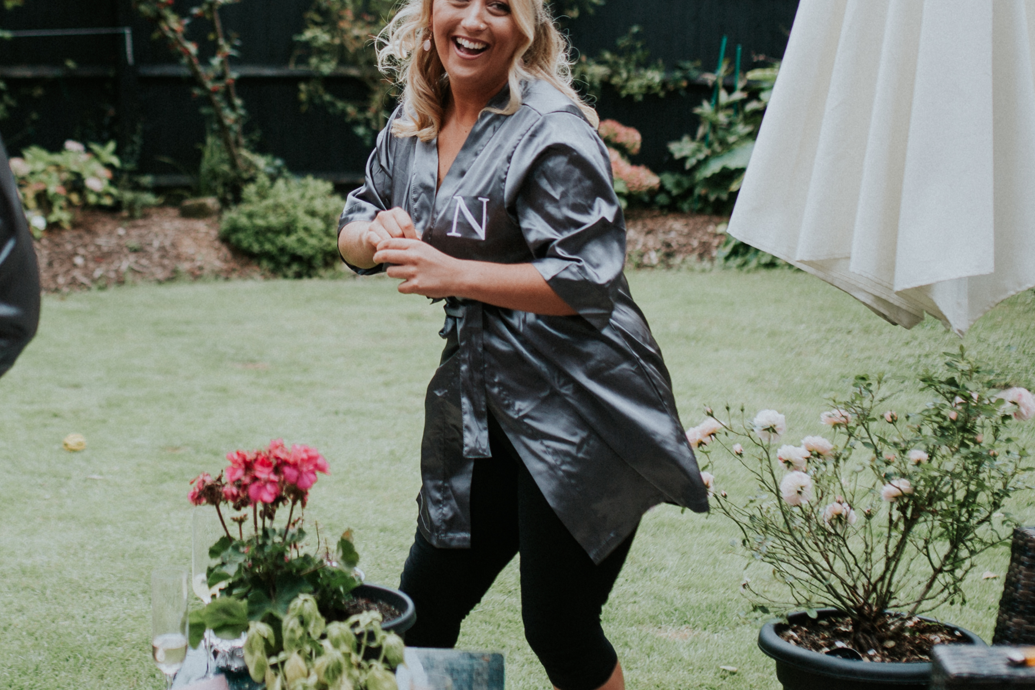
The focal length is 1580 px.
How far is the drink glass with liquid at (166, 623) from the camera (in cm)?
299.6
